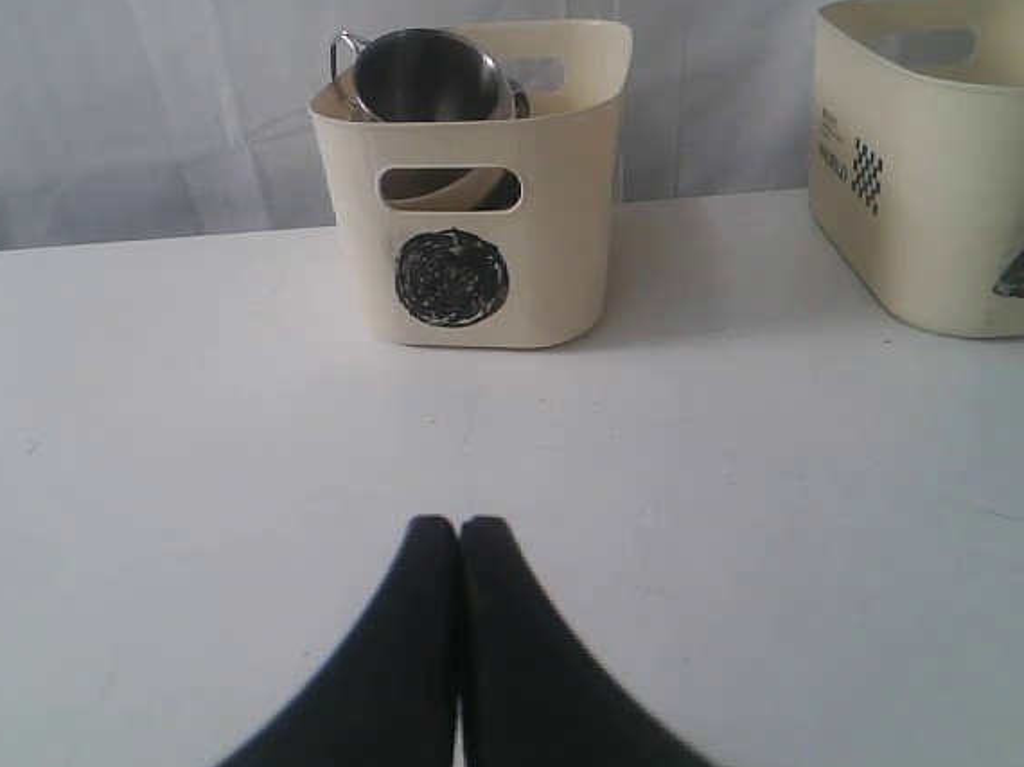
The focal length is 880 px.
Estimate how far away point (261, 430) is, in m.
0.481
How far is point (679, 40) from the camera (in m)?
0.719
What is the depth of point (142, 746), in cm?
31.2
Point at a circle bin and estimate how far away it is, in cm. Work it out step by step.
Pixel: (511, 277)
Endpoints: (327, 184), (611, 184)
Size in pixels = 611 - 327 = 284 px
True size ≈ 15.7 cm
Depth = focal length × true size / size in pixels = 880 × 15.7 / 284 = 48.6 cm
